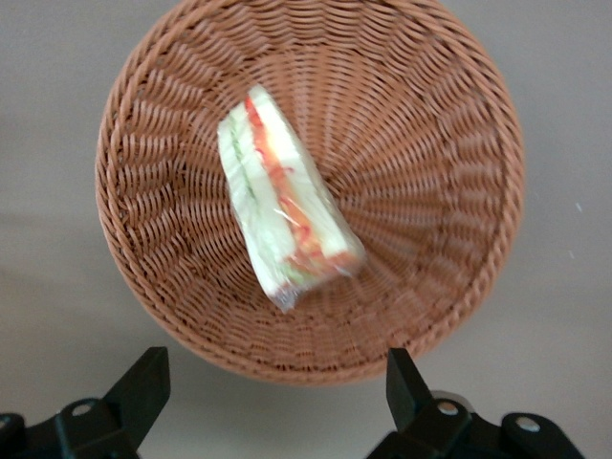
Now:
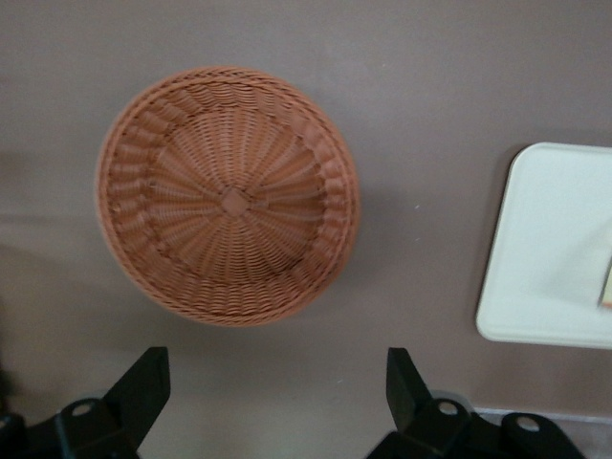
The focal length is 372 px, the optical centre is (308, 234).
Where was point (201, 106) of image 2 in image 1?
[266, 42]
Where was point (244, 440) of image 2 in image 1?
out of view
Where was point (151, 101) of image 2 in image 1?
[190, 25]
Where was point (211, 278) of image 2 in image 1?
[269, 309]
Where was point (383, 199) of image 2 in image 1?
[532, 195]
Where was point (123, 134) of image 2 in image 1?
[142, 82]
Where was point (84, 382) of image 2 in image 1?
hidden
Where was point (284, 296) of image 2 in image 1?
[385, 343]
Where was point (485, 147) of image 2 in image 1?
out of view
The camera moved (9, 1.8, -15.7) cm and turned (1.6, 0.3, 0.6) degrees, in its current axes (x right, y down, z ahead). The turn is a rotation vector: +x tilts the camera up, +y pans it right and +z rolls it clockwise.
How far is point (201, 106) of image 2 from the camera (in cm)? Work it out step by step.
In image 1: (266, 42)
Lens distortion: small
Without the rotation = (266, 42) rotated by (-1.6, -0.3, -0.6) degrees = (263, 55)
Disparity in x = 263 − 201 = 62 px
Pixels from centre = 263 − 308 = -45 px
Depth = (focal length × move right − pixels from centre × move ahead) ÷ disparity = (372 × 9 − (-45) × (-15.7)) ÷ 62 = (3348 − 706.5) ÷ 62 = 2641.5 ÷ 62 = 42.6 cm
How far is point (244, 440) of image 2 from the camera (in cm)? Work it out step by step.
In image 1: out of view, so can't triangulate
Depth by eye ≈ 57.0 cm
